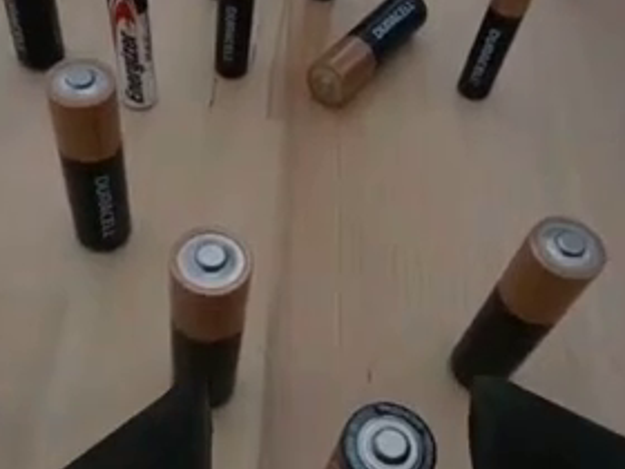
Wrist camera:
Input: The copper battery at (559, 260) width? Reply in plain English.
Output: The real width of the copper battery at (559, 260) is roughly 1.3 centimetres.
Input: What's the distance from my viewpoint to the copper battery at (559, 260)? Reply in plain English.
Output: The distance from the camera to the copper battery at (559, 260) is 12.9 centimetres.
